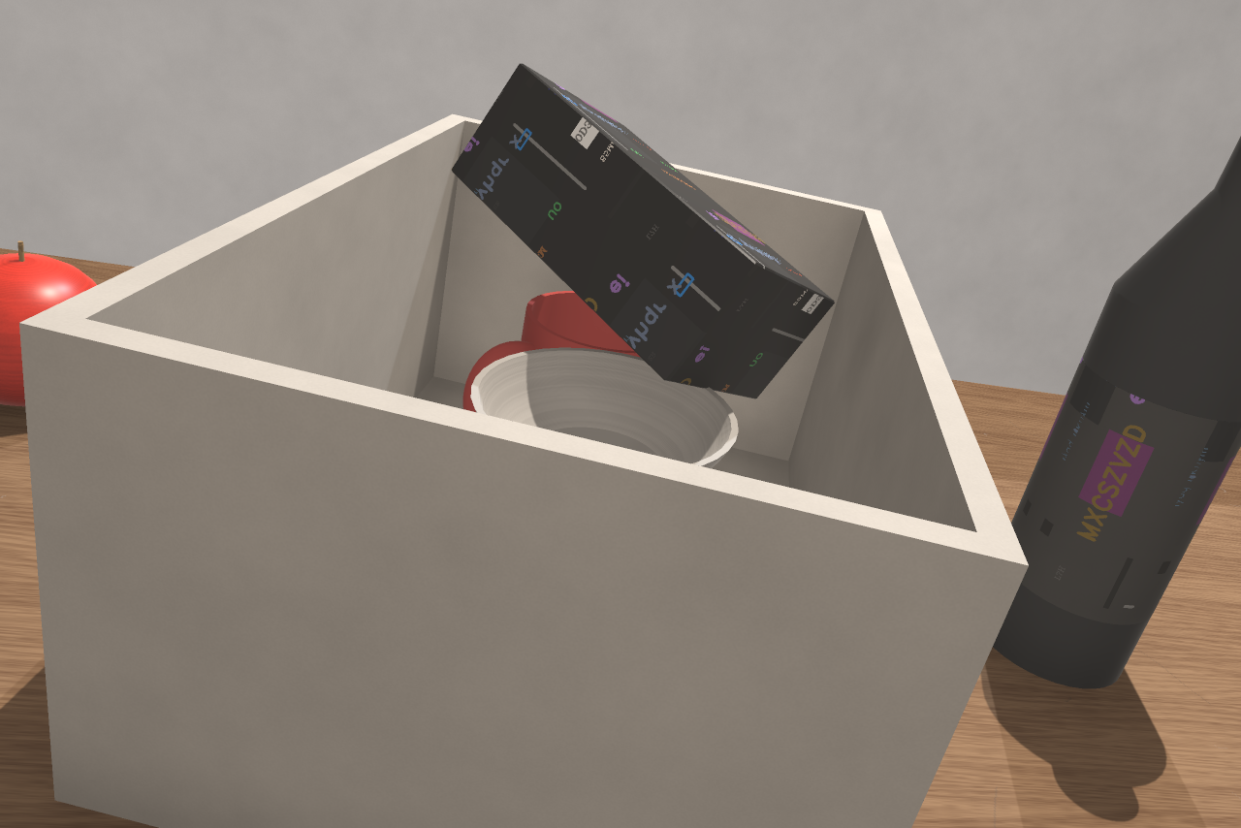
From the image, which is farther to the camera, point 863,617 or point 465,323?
point 465,323

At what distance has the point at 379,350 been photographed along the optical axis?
529 millimetres

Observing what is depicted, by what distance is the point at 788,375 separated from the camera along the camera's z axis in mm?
625

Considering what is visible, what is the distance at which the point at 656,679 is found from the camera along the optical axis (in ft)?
0.898

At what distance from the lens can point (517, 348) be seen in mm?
535

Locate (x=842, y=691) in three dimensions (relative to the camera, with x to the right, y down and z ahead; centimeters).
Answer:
(5.9, 7.4, 26.7)

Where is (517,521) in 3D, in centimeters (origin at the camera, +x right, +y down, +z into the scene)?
(-2.7, 2.8, 25.9)

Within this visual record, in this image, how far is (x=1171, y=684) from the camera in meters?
0.512

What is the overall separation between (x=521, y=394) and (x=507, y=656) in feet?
0.628

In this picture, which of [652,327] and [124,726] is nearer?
[124,726]

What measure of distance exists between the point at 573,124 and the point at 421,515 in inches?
9.95

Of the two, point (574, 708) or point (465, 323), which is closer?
point (574, 708)

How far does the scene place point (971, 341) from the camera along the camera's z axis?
3.059 ft

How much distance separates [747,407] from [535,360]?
0.215 metres

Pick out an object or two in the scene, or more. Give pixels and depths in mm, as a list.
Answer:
- box (639, 240): 434 mm

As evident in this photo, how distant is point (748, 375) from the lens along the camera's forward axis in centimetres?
47.8

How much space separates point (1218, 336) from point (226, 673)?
1.303ft

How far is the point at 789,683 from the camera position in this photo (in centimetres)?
26.8
